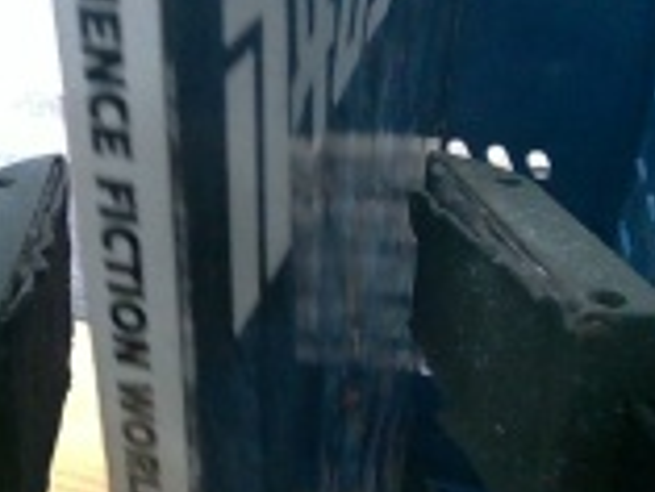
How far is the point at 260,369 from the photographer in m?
0.080

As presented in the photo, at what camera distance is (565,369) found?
78mm

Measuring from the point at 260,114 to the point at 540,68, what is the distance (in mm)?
186

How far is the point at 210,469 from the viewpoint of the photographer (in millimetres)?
68

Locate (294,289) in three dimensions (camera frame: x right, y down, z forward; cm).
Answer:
(-0.4, 0.4, 9.0)

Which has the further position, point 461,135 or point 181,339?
point 461,135

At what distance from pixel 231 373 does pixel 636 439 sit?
0.107ft

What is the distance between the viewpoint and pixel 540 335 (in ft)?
0.264

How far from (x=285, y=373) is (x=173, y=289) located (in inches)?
1.74

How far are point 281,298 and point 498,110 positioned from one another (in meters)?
0.179

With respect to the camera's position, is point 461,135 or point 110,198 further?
point 461,135

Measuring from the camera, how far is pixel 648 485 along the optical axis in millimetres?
77

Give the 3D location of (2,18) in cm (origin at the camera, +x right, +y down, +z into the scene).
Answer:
(-66.2, -46.3, 174.5)

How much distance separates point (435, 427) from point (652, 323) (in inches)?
9.69

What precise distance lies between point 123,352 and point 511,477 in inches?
1.68

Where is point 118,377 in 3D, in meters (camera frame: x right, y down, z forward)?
(-0.015, 0.009, 0.063)

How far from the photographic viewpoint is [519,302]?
0.084m

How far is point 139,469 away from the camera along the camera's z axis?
0.066 metres

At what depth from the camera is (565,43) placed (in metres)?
0.238

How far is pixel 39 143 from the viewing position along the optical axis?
176.1 cm
